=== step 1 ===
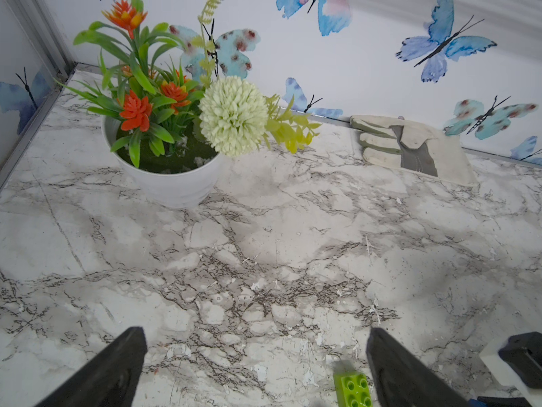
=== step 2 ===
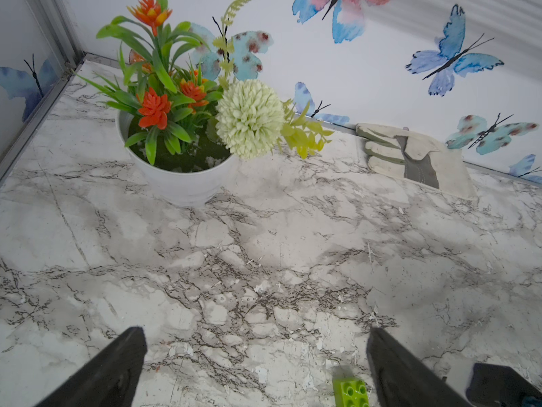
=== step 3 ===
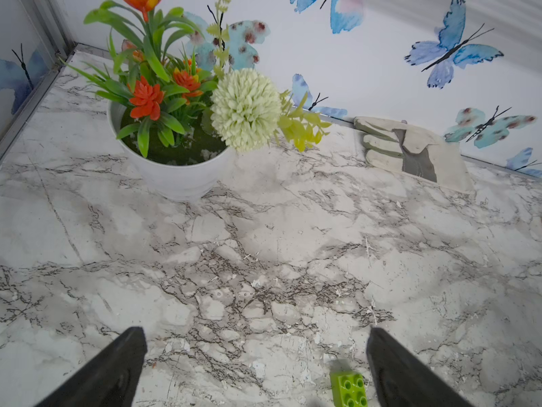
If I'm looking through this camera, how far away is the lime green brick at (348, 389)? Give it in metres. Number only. 0.263
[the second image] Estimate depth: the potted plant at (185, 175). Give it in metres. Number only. 0.209
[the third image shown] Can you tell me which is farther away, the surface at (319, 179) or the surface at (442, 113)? surface at (442, 113)
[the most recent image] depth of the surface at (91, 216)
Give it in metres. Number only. 0.271
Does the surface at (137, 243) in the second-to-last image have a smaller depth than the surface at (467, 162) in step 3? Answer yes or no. Yes.
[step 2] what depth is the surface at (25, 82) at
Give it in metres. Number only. 0.332
